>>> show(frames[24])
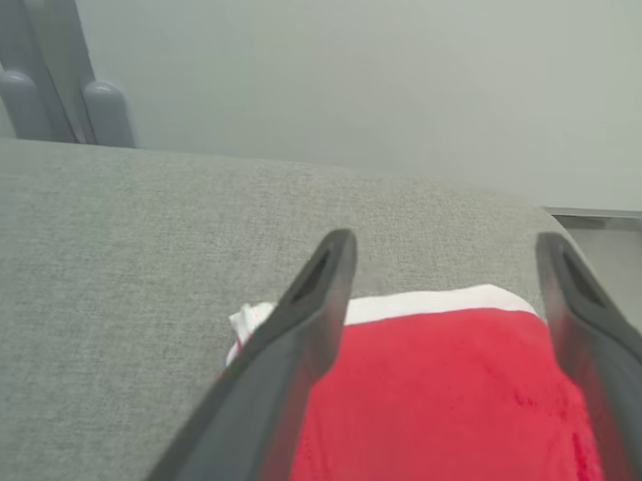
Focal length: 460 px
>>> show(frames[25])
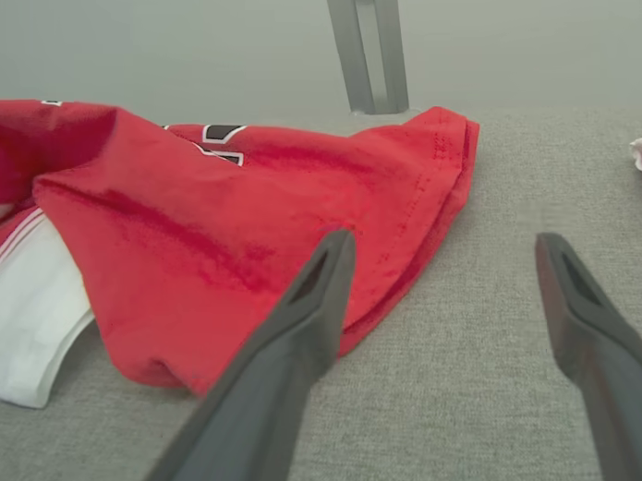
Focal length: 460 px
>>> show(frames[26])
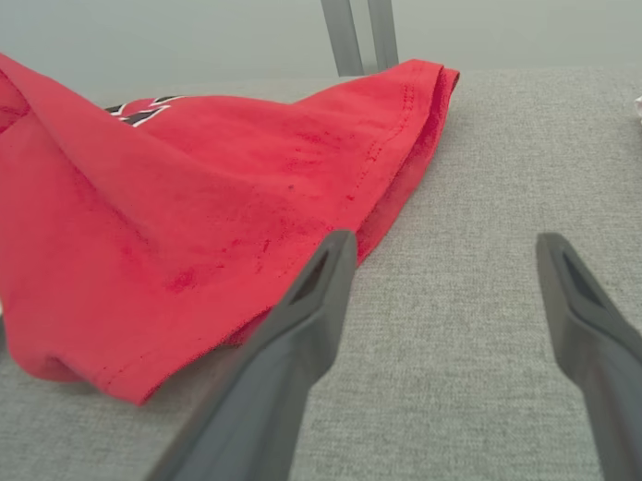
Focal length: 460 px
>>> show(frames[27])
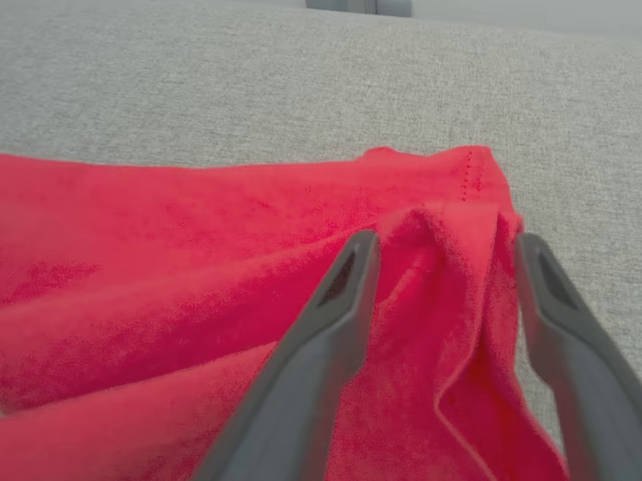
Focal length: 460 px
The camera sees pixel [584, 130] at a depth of 17.8 cm.
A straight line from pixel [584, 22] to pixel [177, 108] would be 49.5 cm long.
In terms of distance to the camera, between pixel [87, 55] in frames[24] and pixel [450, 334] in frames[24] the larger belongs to pixel [87, 55] in frames[24].
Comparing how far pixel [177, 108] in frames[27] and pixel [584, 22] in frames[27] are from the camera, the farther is pixel [584, 22] in frames[27].
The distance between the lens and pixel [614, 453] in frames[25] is 5.9 cm.
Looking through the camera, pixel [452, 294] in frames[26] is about 17.5 cm away.
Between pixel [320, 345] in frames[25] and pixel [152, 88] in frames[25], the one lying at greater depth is pixel [152, 88] in frames[25].
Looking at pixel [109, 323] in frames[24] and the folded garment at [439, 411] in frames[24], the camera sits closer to the folded garment at [439, 411] in frames[24].
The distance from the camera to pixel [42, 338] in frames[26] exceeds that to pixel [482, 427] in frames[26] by 4.4 cm.
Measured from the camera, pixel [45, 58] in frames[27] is 24.7 cm away.
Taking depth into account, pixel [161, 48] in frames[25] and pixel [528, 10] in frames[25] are 55.0 cm apart.
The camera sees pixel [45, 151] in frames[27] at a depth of 20.2 cm.
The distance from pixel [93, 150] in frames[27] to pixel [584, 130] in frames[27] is 20.4 cm.
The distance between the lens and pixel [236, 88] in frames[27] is 21.7 cm.
